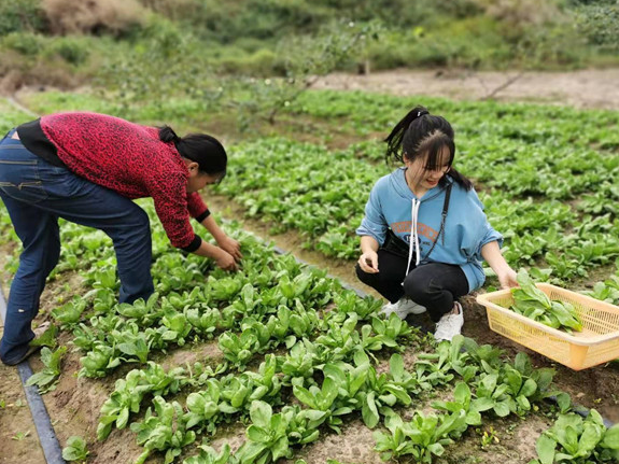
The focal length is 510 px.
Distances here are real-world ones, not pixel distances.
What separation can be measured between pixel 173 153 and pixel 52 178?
676mm

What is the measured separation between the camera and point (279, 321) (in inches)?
120

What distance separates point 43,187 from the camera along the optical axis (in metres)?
2.88

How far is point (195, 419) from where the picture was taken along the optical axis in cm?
238

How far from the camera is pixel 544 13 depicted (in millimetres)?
22704

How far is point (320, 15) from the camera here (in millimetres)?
31066

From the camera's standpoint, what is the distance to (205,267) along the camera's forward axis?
3.96 meters

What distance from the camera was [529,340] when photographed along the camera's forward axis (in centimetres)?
239

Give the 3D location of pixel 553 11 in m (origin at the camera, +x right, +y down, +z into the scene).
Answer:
(9.89, -8.93, 20.56)

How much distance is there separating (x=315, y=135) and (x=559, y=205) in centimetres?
554

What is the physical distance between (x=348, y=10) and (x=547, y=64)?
46.6 feet

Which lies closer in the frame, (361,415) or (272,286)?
(361,415)

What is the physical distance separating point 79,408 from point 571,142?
308 inches

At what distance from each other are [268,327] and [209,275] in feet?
3.65

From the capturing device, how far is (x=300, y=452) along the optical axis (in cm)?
221

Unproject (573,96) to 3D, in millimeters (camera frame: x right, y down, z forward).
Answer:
(7573, -3894, 14575)

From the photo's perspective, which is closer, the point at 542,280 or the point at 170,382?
the point at 170,382

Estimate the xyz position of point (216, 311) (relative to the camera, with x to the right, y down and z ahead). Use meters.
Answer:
(-0.58, 0.50, 3.17)

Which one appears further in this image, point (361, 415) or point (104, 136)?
point (104, 136)

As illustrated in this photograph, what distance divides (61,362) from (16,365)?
0.31 m

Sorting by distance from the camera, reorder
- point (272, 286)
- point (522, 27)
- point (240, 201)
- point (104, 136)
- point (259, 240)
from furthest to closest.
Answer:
point (522, 27) → point (240, 201) → point (259, 240) → point (272, 286) → point (104, 136)

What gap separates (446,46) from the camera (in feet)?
71.8

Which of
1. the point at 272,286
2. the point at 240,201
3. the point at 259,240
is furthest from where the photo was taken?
the point at 240,201
